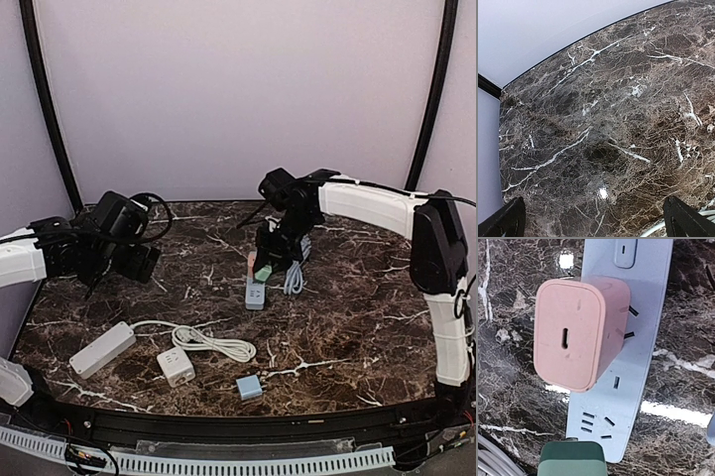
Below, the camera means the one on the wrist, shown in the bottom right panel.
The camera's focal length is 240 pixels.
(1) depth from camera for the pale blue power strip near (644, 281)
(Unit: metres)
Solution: Maybe 0.109 metres.
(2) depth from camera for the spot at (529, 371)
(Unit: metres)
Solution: Maybe 0.189 metres.
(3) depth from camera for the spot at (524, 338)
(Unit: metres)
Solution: Maybe 0.180 metres.
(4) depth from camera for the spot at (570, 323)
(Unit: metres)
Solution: Maybe 0.083 metres.
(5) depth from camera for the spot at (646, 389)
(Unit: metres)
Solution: Maybe 0.159 metres.
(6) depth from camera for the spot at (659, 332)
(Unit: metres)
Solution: Maybe 0.143 metres.
